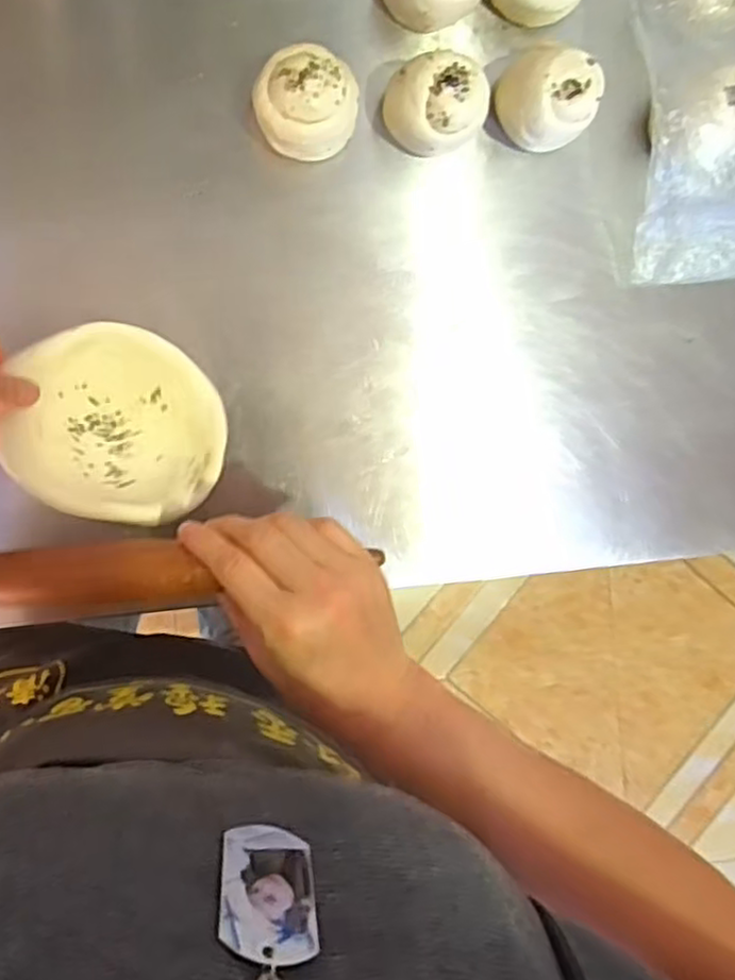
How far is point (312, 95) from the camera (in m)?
0.446
